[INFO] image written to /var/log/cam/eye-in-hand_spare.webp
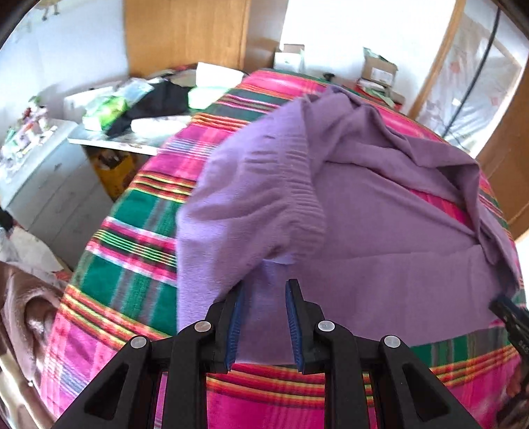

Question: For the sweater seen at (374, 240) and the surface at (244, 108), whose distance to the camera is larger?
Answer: the surface at (244, 108)

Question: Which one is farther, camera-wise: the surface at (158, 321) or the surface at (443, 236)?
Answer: the surface at (443, 236)

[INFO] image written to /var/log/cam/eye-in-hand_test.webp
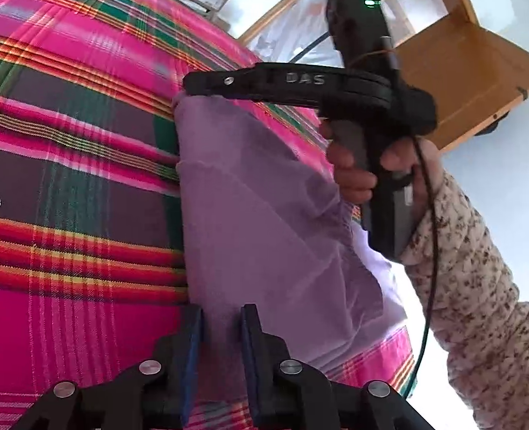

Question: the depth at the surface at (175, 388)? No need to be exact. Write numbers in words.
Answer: seven centimetres

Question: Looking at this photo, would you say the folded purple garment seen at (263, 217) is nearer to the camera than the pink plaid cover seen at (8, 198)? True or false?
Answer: false

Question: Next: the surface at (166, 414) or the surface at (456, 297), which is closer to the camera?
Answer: the surface at (166, 414)

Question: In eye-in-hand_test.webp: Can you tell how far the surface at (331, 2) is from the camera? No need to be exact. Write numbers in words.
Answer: eighteen centimetres

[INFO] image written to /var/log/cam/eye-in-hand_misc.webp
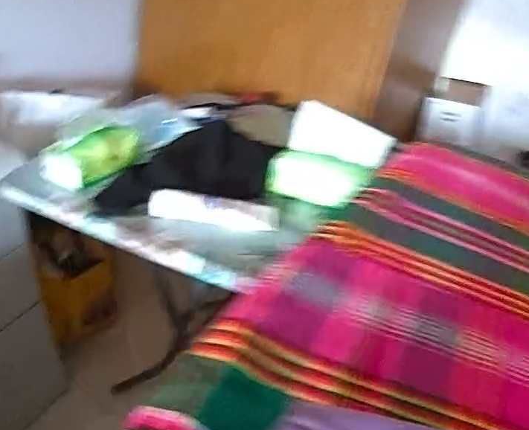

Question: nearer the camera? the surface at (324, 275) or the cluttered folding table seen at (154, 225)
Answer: the surface at (324, 275)

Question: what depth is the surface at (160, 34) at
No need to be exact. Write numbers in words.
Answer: one hundred thirty-three centimetres

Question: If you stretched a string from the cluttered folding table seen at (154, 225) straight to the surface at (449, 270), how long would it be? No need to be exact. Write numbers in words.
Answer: thirty-seven centimetres

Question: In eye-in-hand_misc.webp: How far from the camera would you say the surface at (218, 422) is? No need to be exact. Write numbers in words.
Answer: eighteen centimetres

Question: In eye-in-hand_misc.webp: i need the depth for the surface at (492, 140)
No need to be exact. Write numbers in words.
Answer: one hundred thirty-nine centimetres

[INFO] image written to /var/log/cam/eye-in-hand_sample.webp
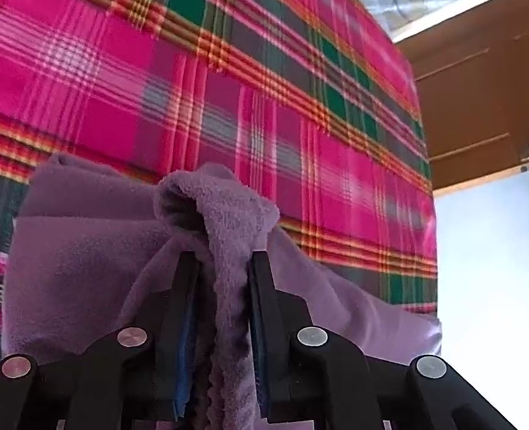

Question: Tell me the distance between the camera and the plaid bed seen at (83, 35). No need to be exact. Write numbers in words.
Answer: twenty centimetres

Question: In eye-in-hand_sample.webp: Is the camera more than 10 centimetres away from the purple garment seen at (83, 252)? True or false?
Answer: true

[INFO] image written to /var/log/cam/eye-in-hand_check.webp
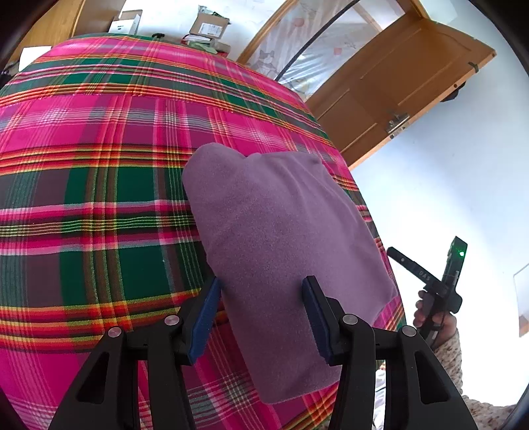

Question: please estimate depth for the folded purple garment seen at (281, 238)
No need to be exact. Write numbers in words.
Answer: thirteen centimetres

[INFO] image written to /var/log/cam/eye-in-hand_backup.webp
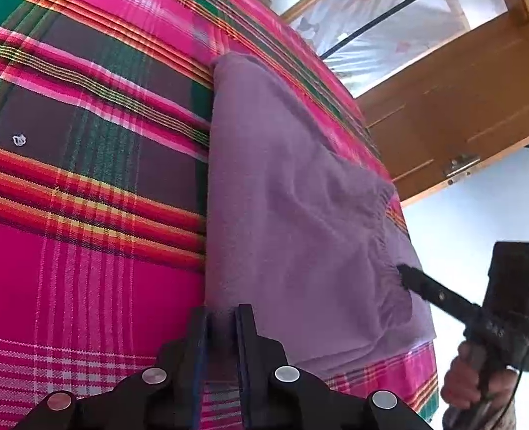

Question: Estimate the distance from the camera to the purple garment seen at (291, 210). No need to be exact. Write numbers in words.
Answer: eighteen centimetres

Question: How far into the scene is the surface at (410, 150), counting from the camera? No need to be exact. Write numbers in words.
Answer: one hundred forty centimetres

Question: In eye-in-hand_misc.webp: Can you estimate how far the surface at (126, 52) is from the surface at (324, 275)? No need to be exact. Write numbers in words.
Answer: one hundred thirty-six centimetres

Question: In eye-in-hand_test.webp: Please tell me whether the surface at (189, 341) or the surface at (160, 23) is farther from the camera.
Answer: the surface at (160, 23)

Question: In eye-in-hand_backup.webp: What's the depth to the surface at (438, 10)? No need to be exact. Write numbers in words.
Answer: one hundred forty-three centimetres

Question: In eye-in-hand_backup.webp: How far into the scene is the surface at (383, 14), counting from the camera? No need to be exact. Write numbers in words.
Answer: one hundred fifty centimetres

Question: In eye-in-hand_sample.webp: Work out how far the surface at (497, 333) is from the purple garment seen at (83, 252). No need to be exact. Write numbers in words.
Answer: one hundred forty-nine centimetres

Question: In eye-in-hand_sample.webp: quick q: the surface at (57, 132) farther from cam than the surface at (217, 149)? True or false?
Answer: false

